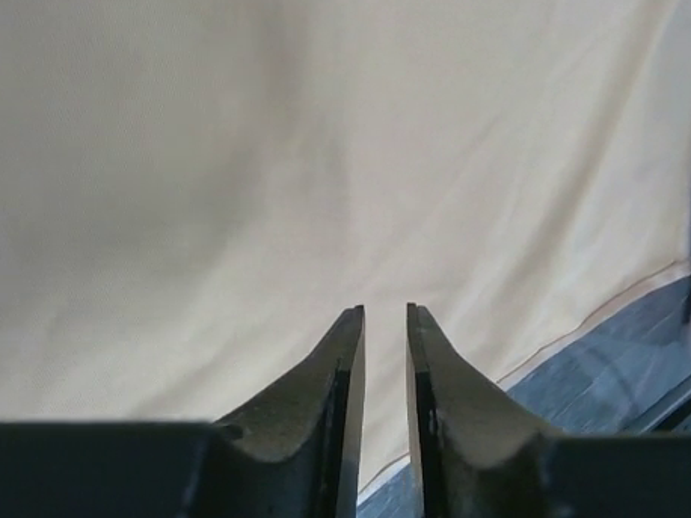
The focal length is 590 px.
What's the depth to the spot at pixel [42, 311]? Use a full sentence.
The distance between the camera and the spot at pixel [42, 311] comes out to 15.4 cm.
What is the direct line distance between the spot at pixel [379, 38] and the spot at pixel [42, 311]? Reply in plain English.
Straight-line distance, the spot at pixel [379, 38] to the spot at pixel [42, 311]: 12.2 cm.
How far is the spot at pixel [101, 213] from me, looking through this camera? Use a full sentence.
In this image, the depth of the spot at pixel [101, 213] is roughly 15.3 cm.
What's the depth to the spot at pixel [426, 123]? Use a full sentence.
Relative to the camera, the spot at pixel [426, 123] sits at a depth of 20.5 cm.
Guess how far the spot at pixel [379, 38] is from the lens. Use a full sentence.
The distance between the camera and the spot at pixel [379, 38] comes out to 18.1 cm.
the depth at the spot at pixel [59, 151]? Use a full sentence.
The spot at pixel [59, 151] is at a depth of 14.3 cm.
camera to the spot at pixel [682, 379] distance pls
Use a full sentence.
From the lens, the spot at pixel [682, 379] is about 47.0 cm away.
